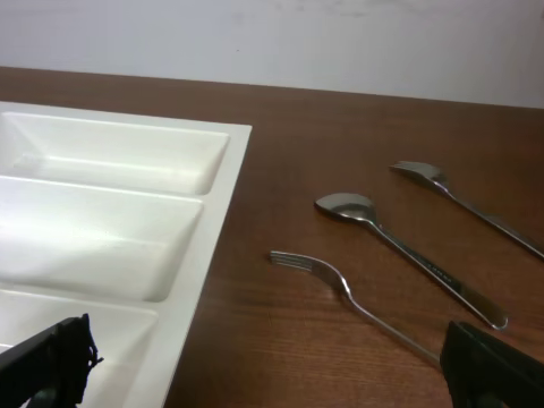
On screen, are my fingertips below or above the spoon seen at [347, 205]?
Below

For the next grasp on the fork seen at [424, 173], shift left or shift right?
Right

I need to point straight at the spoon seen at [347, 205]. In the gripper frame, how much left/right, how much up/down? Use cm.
Right by 7.8cm; down by 7.9cm

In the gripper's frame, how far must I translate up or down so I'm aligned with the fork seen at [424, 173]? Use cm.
Down by 6.6cm

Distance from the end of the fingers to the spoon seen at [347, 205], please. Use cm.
About 27.4cm

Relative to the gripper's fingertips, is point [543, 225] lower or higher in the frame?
Higher

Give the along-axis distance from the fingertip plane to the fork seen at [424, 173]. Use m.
About 0.305m

